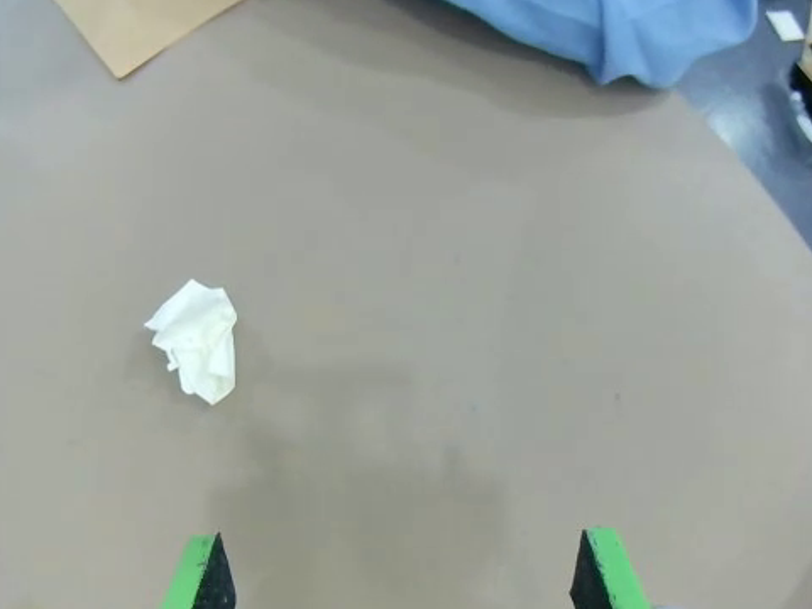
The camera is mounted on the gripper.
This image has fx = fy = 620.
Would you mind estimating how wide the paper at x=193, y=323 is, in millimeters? approximately 46 millimeters
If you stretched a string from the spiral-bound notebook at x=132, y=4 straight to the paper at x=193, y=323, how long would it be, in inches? approximately 10.0 inches
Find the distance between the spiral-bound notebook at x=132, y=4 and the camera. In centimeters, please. approximately 35.1 centimeters
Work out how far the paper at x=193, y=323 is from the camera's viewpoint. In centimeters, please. approximately 31.5 centimeters
